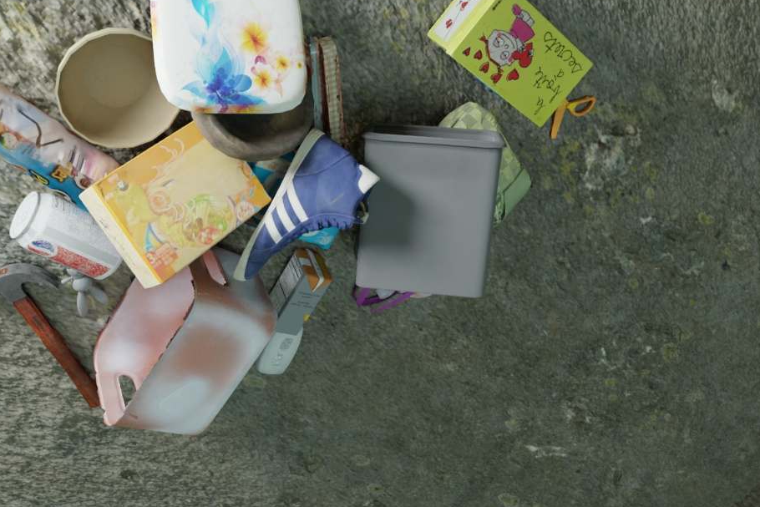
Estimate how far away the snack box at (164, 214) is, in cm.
97.6
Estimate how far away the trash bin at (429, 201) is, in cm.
107.7
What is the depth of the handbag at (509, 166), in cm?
116.5
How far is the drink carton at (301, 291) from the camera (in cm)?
121.1
